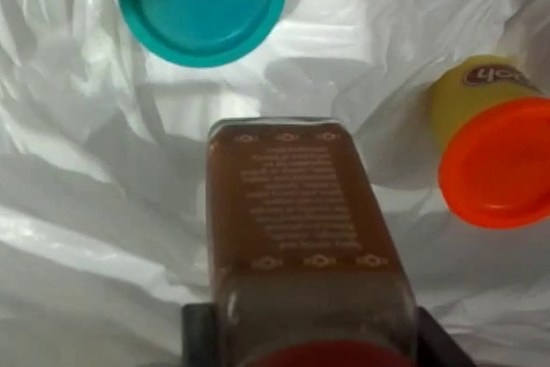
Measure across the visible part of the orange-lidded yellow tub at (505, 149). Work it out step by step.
Actual size ~ 6.6 cm
Opposite edges: (500, 55), (526, 226)
Size in the image = sqrt((526 - 500)**2 + (226 - 55)**2) = 173 px
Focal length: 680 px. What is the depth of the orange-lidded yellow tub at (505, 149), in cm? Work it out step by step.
Distance from the camera = focal length * actual size / size in the image = 680 * 6.6 / 173 = 25.9 cm
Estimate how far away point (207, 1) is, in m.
0.208
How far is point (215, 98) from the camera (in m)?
0.284
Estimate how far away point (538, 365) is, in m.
0.341
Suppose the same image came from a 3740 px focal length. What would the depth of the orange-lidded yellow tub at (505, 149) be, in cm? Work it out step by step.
Distance from the camera = focal length * actual size / size in the image = 3740 * 6.6 / 173 = 142.7 cm
